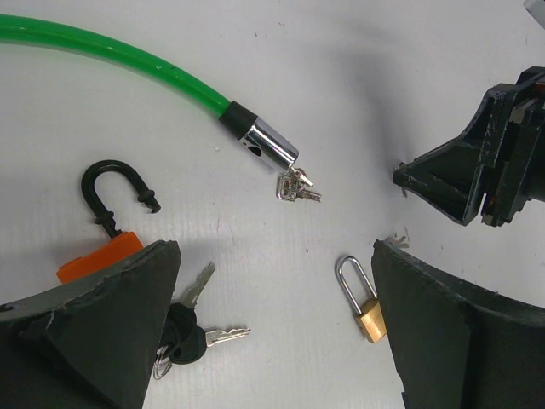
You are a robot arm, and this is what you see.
Which way must the camera pan, right or left, for the brass padlock at (370, 319) to arrive at the middle of the frame?
(a) right (b) left
Answer: a
Suppose the brass padlock at (370, 319) and the orange padlock at (123, 244) swapped spots. In the image, which side of the orange padlock at (123, 244) would the brass padlock at (370, 319) then be on: left or right?
(a) left (b) right
Answer: a
To push the orange padlock at (123, 244) out of the shot without it ever being centred, should the camera turn right or left?
(a) left (b) right
Answer: b
